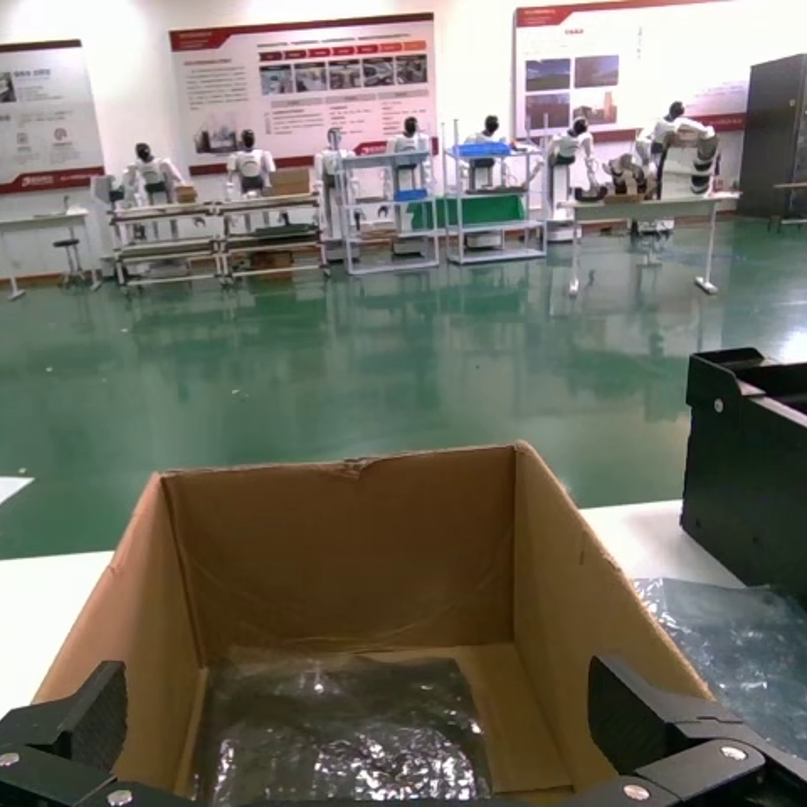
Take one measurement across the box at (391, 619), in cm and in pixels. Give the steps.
Real size ≈ 24.2 cm
Endpoints: (82, 616), (655, 622)
Size in pixels = √((655 − 82)² + (622 − 616)²) = 573 px
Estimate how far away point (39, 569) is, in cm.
61.3
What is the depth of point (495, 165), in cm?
620.1
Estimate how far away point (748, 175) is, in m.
6.505
